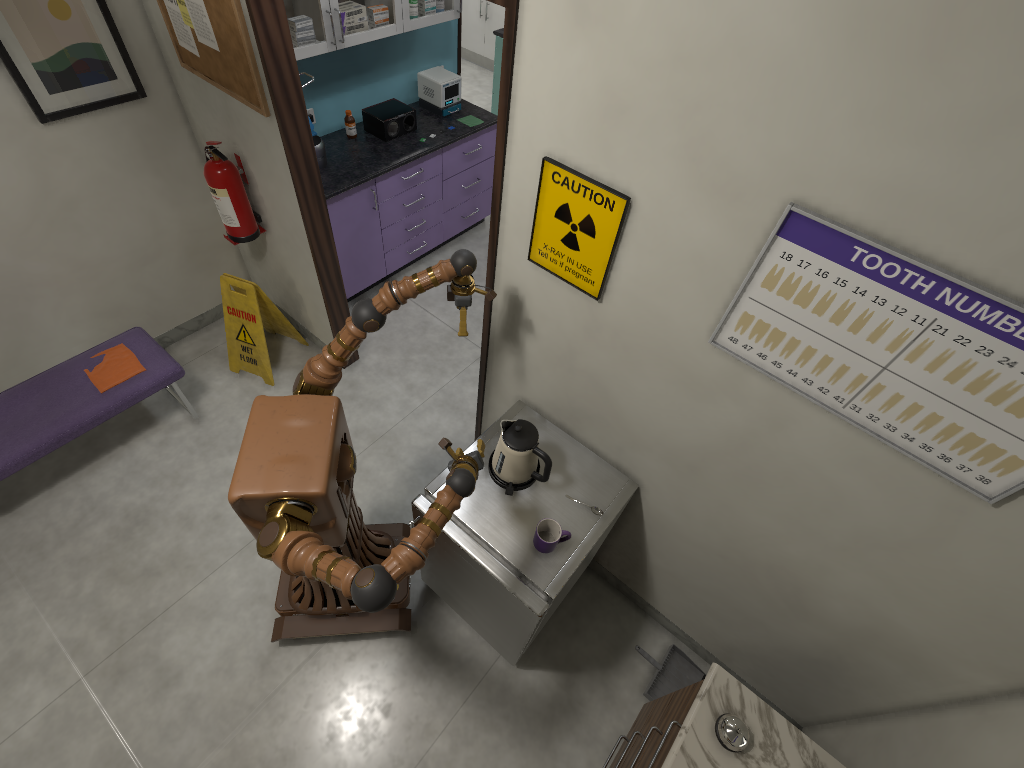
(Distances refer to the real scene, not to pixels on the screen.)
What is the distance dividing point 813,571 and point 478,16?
6.472 meters

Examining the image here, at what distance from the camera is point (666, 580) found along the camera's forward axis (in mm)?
2039

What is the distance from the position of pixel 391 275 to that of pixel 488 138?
116.8 cm

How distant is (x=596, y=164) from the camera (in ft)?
3.805

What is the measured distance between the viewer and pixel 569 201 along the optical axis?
1.258m

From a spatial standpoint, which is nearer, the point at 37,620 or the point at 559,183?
the point at 559,183

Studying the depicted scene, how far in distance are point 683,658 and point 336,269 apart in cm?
245.5

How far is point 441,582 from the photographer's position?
204.3 centimetres

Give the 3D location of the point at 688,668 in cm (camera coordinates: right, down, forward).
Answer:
(77.1, 124.4, 219.3)

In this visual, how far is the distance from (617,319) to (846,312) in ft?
1.800

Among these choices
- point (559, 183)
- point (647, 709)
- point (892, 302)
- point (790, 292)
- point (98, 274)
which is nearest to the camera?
point (892, 302)

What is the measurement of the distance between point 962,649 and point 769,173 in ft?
4.307

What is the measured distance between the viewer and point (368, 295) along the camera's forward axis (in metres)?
3.457

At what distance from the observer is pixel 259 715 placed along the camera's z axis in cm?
194.7

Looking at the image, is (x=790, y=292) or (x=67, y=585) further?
(x=67, y=585)

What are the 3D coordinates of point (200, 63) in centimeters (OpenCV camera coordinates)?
(-125.9, -129.6, 202.8)

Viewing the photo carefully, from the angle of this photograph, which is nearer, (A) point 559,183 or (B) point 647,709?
(A) point 559,183

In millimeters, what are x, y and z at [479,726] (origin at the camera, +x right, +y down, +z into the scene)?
(-129, 1361, 1993)

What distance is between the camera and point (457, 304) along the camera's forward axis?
4.609ft

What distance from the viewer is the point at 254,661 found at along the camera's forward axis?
2056 millimetres

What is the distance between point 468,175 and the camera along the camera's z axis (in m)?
3.540

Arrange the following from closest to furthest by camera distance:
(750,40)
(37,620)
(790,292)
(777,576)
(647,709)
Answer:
1. (750,40)
2. (790,292)
3. (777,576)
4. (647,709)
5. (37,620)

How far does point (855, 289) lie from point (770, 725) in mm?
1164
